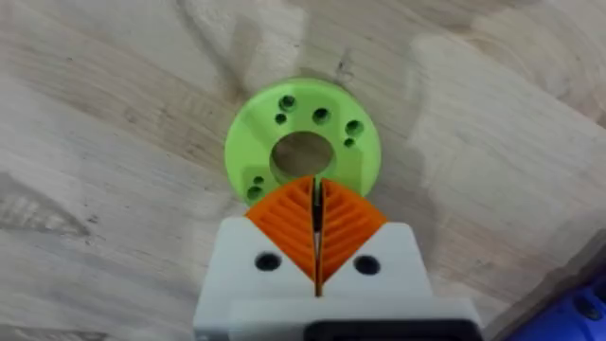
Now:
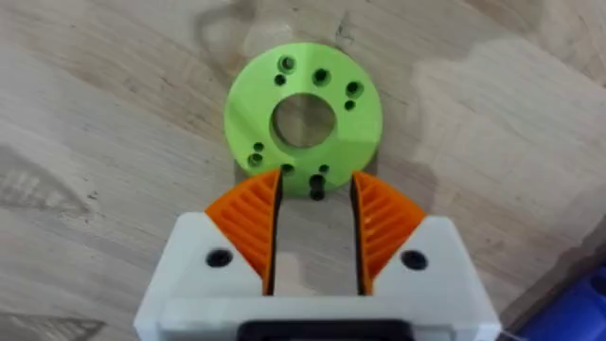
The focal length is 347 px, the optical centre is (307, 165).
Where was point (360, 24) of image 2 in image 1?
[361, 60]
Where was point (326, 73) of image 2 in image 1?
[326, 112]
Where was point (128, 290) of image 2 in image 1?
[129, 305]
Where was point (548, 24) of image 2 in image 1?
[546, 63]
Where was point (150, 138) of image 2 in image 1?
[149, 167]
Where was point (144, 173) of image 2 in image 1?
[144, 199]
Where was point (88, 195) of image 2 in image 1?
[88, 219]
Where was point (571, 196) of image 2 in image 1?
[559, 222]
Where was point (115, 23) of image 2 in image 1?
[113, 55]
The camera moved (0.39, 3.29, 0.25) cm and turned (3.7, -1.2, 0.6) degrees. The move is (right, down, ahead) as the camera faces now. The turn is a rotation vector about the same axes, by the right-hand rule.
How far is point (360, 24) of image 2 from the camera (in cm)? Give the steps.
In image 1: (361, 60)
Lens distortion: small
Without the rotation = (361, 60) rotated by (-3.7, 1.2, -0.6) degrees = (367, 83)
Parallax in y = 83 - 24 = 59 px
Pixels from centre = 83 - 165 = -82 px
Depth = (focal length * move down - pixels from centre * move ahead) / parallax = (347 * 3.29 - (-82) * 0.25) / 59 = (1141.63 - (-20.5)) / 59 = 1162.13 / 59 = 19.7 cm
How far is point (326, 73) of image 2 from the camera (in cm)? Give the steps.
In image 1: (326, 112)
Lens distortion: small
Without the rotation = (326, 112) rotated by (-3.7, 1.2, -0.6) degrees = (333, 134)
Parallax in y = 134 - 73 = 61 px
Pixels from centre = 134 - 165 = -31 px
Depth = (focal length * move down - pixels from centre * move ahead) / parallax = (347 * 3.29 - (-31) * 0.25) / 61 = (1141.63 - (-7.75)) / 61 = 1149.38 / 61 = 18.8 cm
